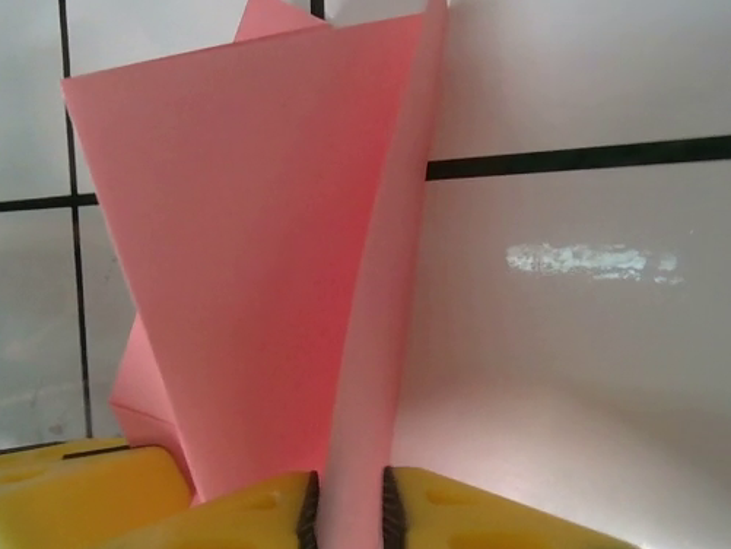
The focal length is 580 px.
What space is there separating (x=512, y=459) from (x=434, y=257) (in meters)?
0.044

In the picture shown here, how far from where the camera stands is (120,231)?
4.48 inches

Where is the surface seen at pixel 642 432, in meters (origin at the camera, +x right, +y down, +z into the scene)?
(0.050, 0.028, 0.104)

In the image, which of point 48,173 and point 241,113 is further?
point 48,173

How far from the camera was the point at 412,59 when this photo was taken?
11.6 cm

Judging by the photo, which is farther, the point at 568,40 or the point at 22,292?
the point at 22,292

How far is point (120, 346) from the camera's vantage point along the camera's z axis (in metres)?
0.179

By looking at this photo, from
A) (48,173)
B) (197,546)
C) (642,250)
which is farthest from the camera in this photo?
(48,173)

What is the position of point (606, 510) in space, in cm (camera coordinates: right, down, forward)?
(4.5, 4.4, 10.8)

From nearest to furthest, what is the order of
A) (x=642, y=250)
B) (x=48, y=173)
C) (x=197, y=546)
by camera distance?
(x=197, y=546) → (x=642, y=250) → (x=48, y=173)

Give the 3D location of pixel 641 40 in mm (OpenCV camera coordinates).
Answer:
(47, -40, 100)

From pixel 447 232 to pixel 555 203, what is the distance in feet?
0.073

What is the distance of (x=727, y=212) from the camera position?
0.314 feet

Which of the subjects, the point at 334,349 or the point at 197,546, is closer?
the point at 197,546

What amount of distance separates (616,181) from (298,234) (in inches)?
2.34

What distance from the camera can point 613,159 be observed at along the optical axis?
0.104 metres

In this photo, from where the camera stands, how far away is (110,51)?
0.171 meters

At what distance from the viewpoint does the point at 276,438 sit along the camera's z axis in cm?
11.8

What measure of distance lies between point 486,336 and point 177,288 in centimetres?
6.3

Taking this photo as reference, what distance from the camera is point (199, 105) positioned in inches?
4.45

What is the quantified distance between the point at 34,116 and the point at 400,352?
15.8 centimetres

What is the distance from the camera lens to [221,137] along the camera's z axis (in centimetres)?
11.4

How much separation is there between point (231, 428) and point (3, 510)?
4.2 centimetres
